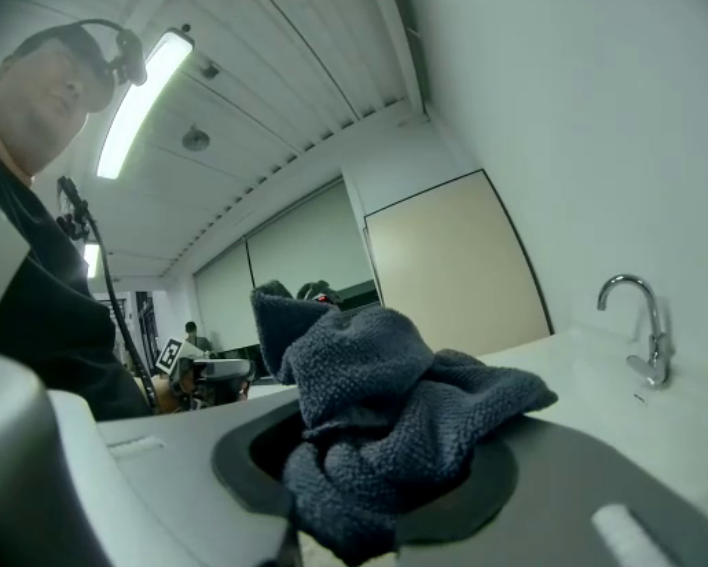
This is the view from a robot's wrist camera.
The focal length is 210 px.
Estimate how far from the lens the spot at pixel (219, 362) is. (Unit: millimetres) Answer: 304 millimetres
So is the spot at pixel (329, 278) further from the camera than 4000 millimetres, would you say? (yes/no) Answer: No
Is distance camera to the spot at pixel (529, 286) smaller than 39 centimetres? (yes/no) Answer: No
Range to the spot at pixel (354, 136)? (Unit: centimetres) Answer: 203.5 centimetres
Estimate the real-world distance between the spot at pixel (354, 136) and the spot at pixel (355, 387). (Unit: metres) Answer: 2.579 metres
